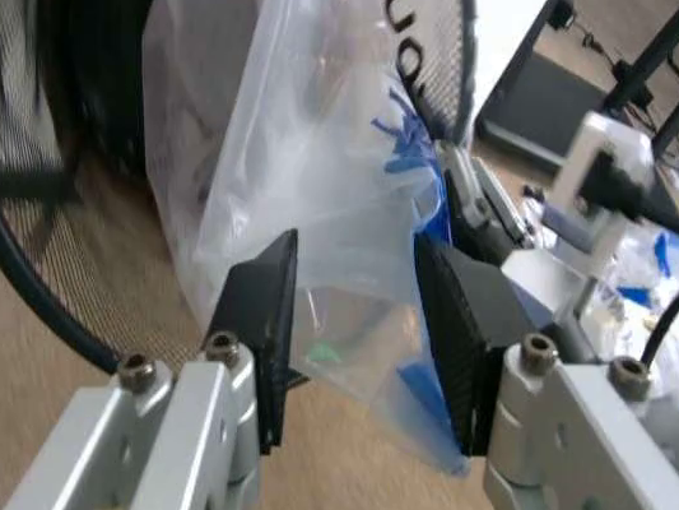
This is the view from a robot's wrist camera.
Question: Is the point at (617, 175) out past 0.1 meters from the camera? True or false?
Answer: True

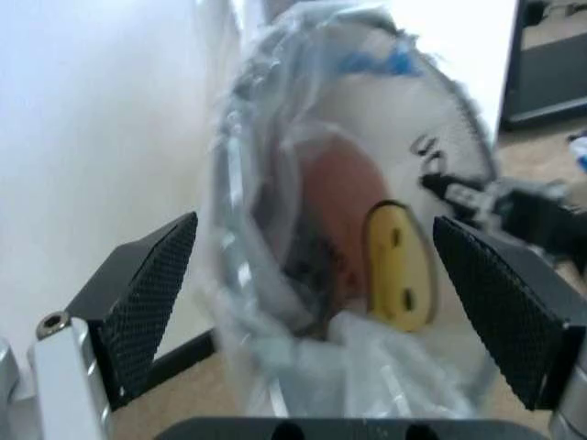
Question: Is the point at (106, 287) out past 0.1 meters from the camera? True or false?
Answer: False

